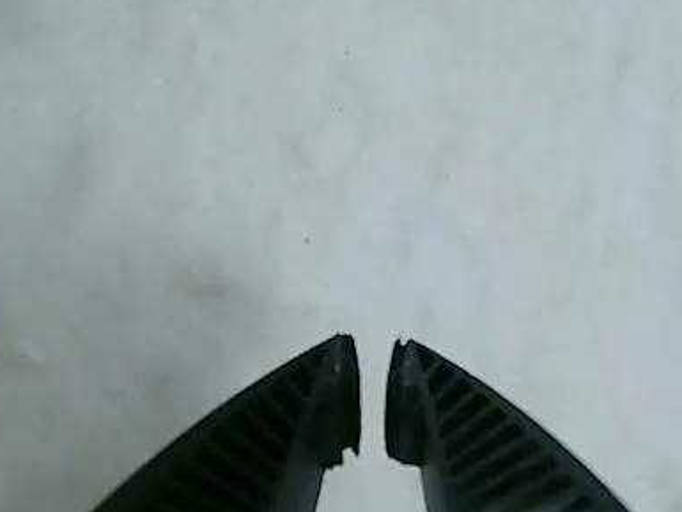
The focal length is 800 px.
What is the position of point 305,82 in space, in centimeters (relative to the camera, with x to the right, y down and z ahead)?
(-0.9, -4.4, 20.4)

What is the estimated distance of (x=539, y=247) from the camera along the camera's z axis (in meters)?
0.216

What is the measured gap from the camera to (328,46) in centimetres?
20.7

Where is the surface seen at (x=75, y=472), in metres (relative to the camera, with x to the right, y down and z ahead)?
(-0.056, 0.046, 0.174)

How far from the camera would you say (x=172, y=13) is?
0.197m

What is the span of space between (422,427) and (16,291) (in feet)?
0.332

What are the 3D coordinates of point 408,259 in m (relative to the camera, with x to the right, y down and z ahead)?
(0.017, 0.001, 0.204)

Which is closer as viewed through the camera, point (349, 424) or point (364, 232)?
point (349, 424)

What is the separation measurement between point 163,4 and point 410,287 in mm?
90

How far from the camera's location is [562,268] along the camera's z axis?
21.8 cm

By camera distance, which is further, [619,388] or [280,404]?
[619,388]

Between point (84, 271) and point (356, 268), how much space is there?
6.3 centimetres

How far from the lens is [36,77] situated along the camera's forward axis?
0.186m

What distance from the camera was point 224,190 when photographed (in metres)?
0.194

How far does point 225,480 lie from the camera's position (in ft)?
0.335

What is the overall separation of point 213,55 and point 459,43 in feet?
0.220

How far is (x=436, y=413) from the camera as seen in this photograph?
0.382ft

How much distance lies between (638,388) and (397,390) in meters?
0.120

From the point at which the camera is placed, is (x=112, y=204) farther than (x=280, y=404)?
Yes

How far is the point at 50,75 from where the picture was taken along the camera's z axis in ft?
0.614

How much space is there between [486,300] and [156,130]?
0.092 m
